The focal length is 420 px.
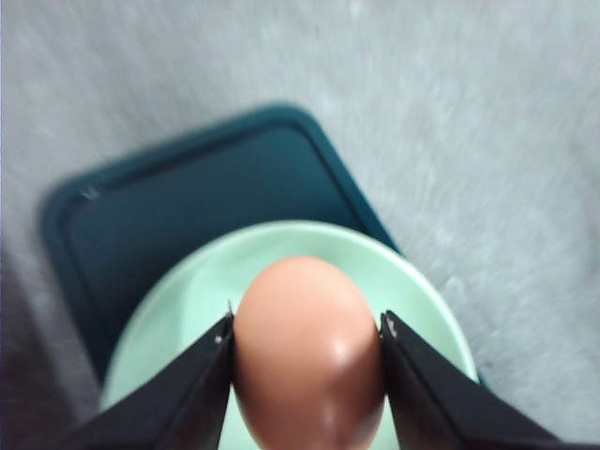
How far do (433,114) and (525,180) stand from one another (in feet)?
0.24

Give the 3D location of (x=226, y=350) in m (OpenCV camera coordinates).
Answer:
(-0.021, 0.031, 0.106)

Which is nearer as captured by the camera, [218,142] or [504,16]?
[218,142]

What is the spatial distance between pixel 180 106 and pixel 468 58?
20.6cm

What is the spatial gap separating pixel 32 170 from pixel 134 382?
0.14 metres

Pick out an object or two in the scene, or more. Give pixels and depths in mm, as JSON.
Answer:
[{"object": "egg", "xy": [307, 350], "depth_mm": 103}, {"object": "bowl", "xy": [179, 318], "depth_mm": 178}, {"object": "tray", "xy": [179, 201], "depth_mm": 238}]

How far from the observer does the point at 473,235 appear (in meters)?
0.26

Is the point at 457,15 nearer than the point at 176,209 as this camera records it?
No

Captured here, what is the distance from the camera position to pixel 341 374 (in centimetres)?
10.3

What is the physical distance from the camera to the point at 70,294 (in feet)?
0.69

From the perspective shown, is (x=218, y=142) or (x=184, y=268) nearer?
(x=184, y=268)

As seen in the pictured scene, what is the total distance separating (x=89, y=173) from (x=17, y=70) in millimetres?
90

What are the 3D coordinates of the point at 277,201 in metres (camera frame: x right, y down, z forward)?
(-0.020, -0.014, 0.247)

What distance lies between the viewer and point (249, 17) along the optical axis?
29.6 centimetres

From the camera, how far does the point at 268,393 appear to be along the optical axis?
0.347ft

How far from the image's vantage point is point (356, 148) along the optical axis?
271 millimetres

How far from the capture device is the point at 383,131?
10.97 inches

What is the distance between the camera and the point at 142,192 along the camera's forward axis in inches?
9.30
